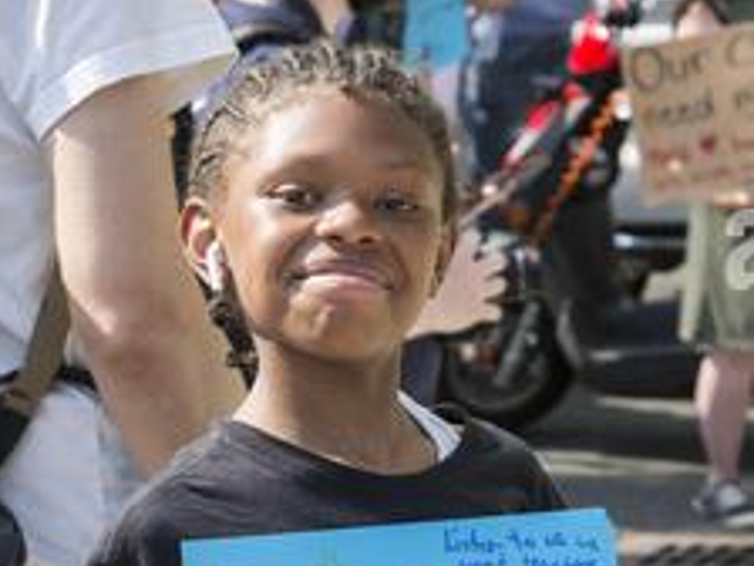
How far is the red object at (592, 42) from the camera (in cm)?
894.5
